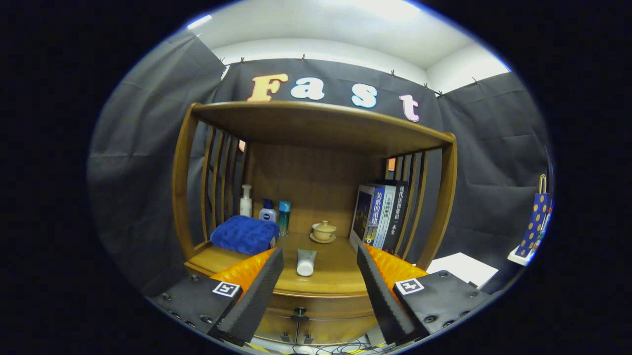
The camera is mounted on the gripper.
**Question:** Is the counter at pixel column 326, row 281 set back farther from the camera than the spot at column 362, row 217?
**Answer:** No.

**Question:** Roughly how much farther back than the spot at column 298, row 299 is the spot at column 319, row 149, in centimeters?
**Answer:** 37.3 cm.

**Question:** Please estimate how far the counter at pixel column 326, row 281 lies from the spot at column 295, row 111. (Unit: centimeters)
**Answer:** 43.5 cm.

